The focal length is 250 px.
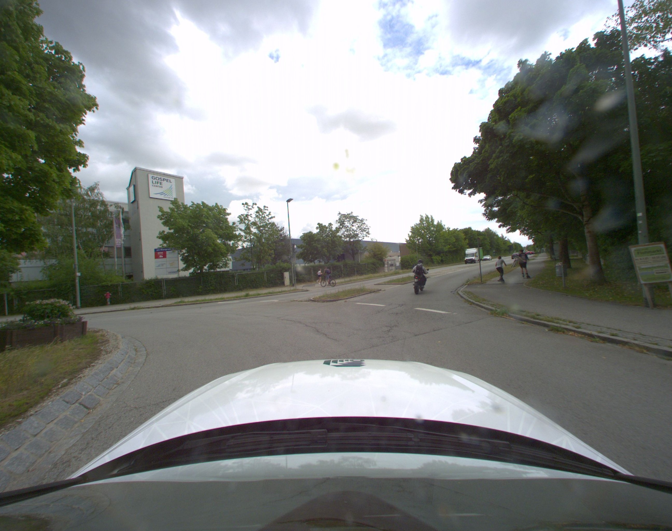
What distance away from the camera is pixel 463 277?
20.7 meters

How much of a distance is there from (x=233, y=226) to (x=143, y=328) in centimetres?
1893

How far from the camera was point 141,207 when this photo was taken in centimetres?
3421

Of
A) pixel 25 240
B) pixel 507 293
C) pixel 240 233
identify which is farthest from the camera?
pixel 240 233

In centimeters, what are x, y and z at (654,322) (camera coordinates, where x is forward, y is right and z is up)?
(487, 608, -112)

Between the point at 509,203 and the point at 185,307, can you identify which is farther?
the point at 509,203

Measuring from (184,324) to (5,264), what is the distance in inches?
770

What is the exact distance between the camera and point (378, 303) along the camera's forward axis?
35.4ft

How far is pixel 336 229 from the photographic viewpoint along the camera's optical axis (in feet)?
109

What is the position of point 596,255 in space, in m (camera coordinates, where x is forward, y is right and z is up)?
(9.26, 9.43, 0.31)

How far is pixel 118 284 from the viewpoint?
67.1 feet

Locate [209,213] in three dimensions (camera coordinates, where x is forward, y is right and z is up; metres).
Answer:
(22.94, -11.97, 4.56)

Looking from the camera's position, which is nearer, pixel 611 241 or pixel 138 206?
pixel 611 241

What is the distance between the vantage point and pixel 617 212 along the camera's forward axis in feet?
39.8

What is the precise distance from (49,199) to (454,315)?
10.5 m

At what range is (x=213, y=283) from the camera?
2334 centimetres

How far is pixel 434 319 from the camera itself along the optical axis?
22.7 feet

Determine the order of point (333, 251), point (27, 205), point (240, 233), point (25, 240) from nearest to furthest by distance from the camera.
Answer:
point (27, 205), point (25, 240), point (240, 233), point (333, 251)

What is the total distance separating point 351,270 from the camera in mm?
34967

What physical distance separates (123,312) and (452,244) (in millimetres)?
62963

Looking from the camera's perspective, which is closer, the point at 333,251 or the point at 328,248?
the point at 328,248

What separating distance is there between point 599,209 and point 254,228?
2861 cm

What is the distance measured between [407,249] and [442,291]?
5557 cm
